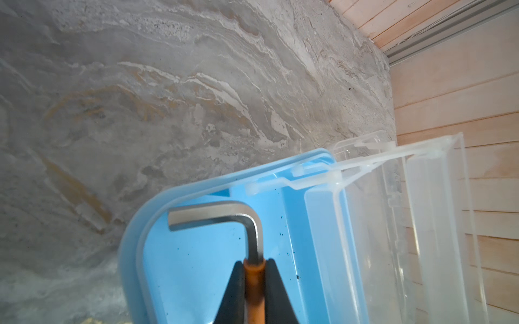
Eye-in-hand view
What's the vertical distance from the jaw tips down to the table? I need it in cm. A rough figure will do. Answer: around 7 centimetres
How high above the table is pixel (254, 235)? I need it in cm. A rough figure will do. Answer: around 8 centimetres
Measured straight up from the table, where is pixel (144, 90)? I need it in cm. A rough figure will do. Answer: around 0 centimetres
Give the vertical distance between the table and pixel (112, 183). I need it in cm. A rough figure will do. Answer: around 0 centimetres
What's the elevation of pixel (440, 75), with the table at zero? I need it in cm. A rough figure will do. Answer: around 8 centimetres
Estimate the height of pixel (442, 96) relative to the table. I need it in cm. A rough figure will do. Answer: around 8 centimetres
